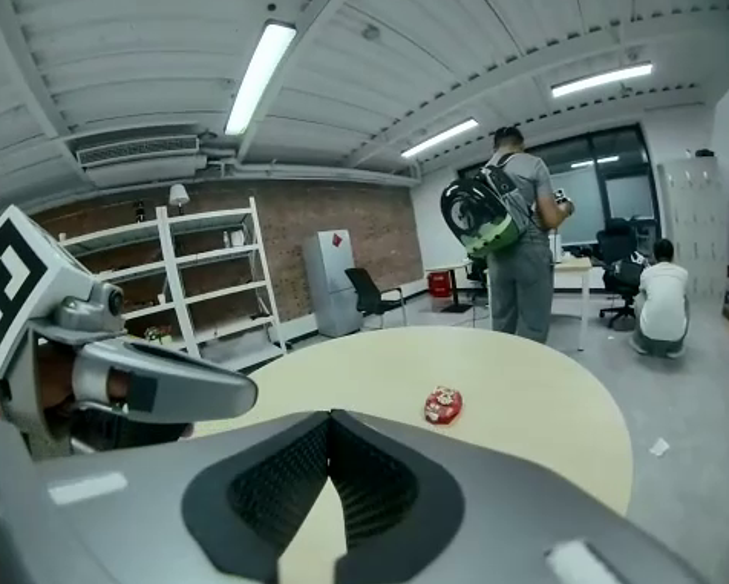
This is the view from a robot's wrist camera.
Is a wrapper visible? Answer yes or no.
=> Yes.
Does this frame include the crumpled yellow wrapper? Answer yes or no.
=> No.
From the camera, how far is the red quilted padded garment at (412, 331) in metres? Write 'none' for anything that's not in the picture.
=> none
